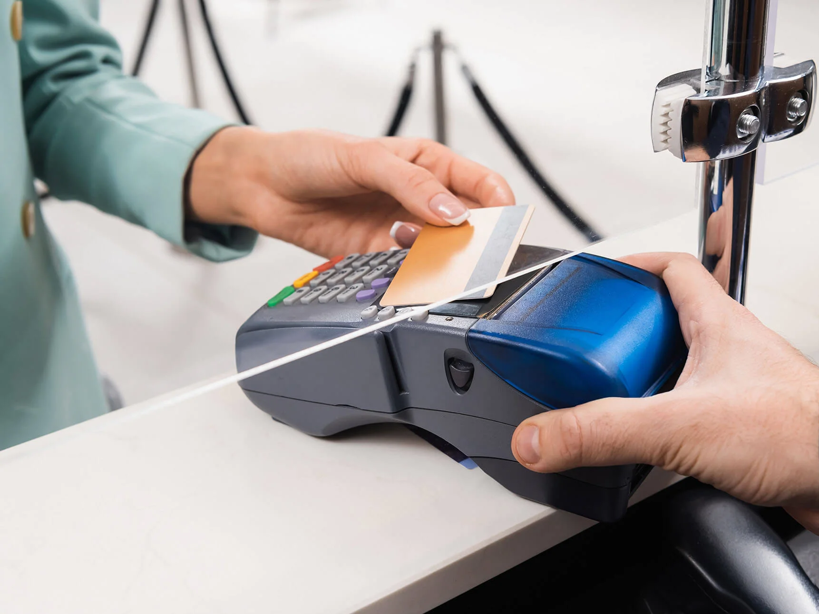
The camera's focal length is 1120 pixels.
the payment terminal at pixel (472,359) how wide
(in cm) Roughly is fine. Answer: 9 centimeters
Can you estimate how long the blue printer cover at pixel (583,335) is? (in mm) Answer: 84 millimeters
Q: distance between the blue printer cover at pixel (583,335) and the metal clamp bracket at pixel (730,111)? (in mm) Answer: 102 millimeters
